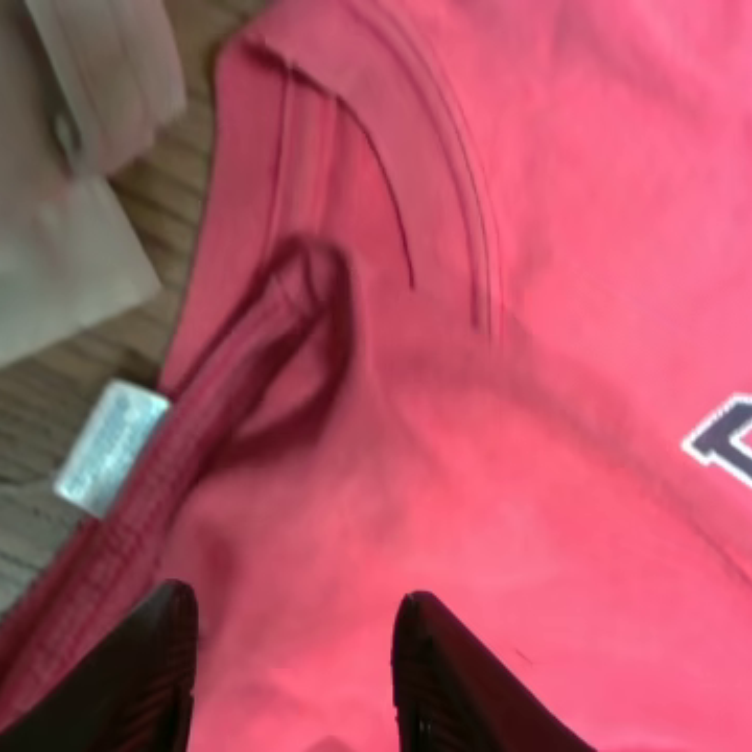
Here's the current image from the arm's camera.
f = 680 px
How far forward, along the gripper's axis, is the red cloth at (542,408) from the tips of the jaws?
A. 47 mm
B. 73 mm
B. 73 mm
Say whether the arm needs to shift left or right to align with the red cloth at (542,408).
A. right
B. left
A. right
